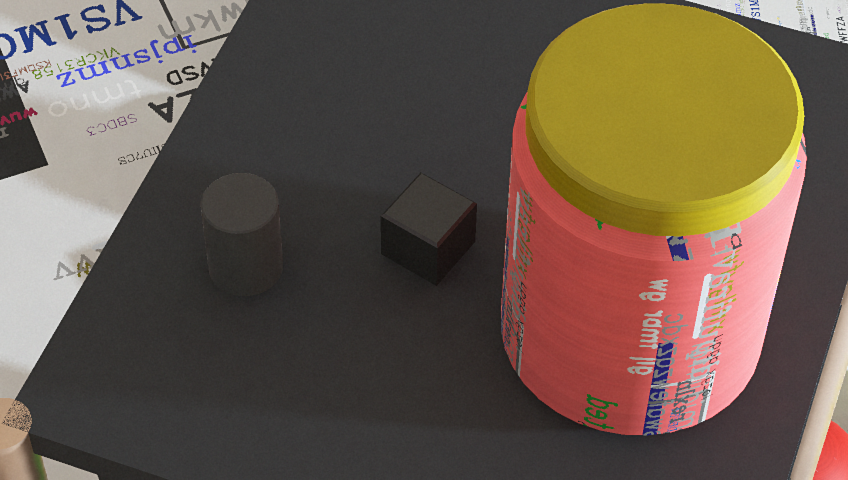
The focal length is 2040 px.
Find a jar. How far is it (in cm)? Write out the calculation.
Location: (649, 216)
Opposite edges: (509, 185), (785, 252)
Apparent size = √((785 - 509)² + (252 - 185)²) = 284 px
True size ≈ 8.4 cm
Depth = focal length × true size / apparent size = 2040 × 8.4 / 284 = 60.3 cm
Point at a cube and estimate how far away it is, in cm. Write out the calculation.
Location: (428, 228)
Opposite edges: (405, 267), (450, 189)
Apparent size = √((450 - 405)² + (267 - 189)²) = 90 px
True size ≈ 3.1 cm
Depth = focal length × true size / apparent size = 2040 × 3.1 / 90 = 70.3 cm
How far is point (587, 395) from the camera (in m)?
0.638
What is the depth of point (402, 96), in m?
0.743
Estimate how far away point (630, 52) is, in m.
0.596
